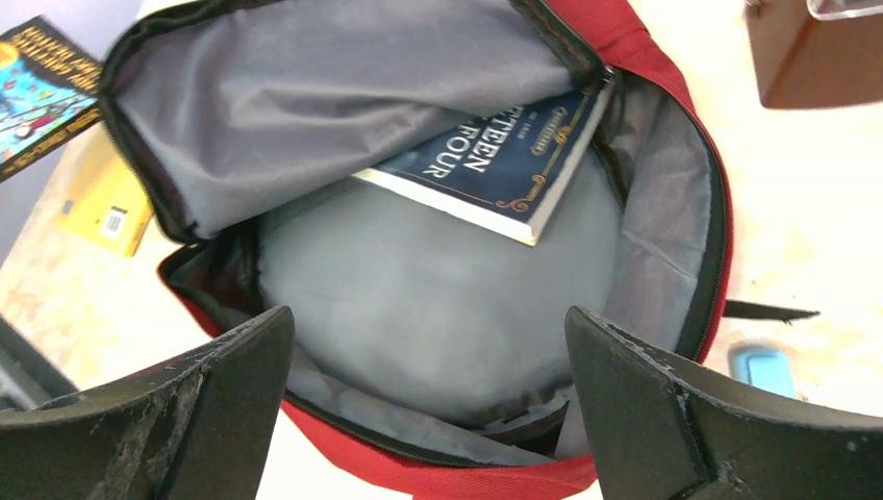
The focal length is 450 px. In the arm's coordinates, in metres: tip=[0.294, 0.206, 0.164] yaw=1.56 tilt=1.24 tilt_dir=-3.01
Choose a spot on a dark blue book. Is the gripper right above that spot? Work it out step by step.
Dark blue book: pixel (488, 172)
Spot straight below the gripper: (515, 357)
Gap right in the image ≈ -0.005 m
Gap up in the image ≈ 0.107 m
Image right, in the arm's axes = (cos(yaw), sin(yaw)) = (cos(1.56), sin(1.56)) = (0.011, 1.000)
Image up, in the arm's axes = (-sin(yaw), cos(yaw)) = (-1.000, 0.011)
Move = gap right × image right + gap up × image up = -0.005 × (0.011, 1.000) + 0.107 × (-1.000, 0.011) = (-0.107, -0.004) m
Goal = tip + move = (0.294, 0.206) + (-0.107, -0.004) = (0.187, 0.202) m
Distance to move = √((-0.107)² + (-0.004)²) = 0.107 m
Lined up (within 0.02 m)? 0.107 ≥ 0.02, so no
